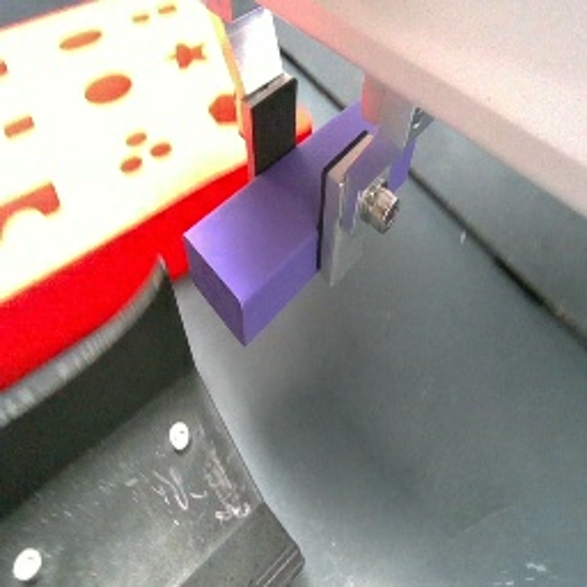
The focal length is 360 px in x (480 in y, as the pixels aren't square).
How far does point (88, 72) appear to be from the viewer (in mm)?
275

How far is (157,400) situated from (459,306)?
0.20m

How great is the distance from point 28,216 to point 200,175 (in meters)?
0.10

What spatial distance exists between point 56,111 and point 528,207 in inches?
13.13

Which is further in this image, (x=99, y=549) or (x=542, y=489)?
(x=542, y=489)

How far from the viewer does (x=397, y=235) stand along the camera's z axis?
270mm

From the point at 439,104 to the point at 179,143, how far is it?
0.20 meters

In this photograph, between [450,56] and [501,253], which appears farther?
[501,253]

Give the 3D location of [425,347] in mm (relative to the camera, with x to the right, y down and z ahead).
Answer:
(88, 26, 227)

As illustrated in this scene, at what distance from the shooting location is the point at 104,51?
29.0 cm

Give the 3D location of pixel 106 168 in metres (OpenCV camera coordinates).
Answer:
(-0.114, -0.059, 0.224)

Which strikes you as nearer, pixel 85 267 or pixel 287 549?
pixel 287 549

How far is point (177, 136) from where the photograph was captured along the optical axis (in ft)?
0.79

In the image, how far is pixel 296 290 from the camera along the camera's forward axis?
143 mm

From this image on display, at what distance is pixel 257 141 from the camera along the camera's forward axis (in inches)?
5.64

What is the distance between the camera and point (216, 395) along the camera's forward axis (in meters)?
0.21

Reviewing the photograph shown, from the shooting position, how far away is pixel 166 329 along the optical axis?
17.6 centimetres

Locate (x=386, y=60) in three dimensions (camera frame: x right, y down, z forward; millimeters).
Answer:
(20, -35, 71)

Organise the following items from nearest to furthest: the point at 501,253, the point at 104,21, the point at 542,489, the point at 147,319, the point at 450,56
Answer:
the point at 450,56
the point at 147,319
the point at 542,489
the point at 501,253
the point at 104,21

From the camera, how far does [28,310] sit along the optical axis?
0.19 metres

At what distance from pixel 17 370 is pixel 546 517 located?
297 mm

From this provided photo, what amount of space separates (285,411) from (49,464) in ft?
0.40

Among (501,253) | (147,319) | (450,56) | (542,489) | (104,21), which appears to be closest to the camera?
(450,56)
